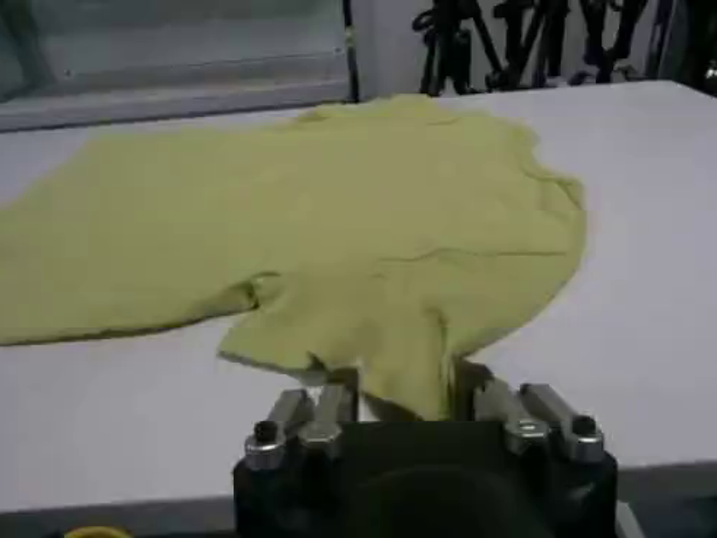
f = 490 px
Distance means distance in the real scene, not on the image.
1. The spot at pixel (x=184, y=366) and the spot at pixel (x=412, y=59): distance?
151.3 cm
2. Give me the depth of the spot at pixel (x=127, y=40).
110.9 cm
3. Roughly how far is the spot at pixel (x=127, y=40) from the spot at pixel (x=320, y=29) in the actual scene?
43.0 cm
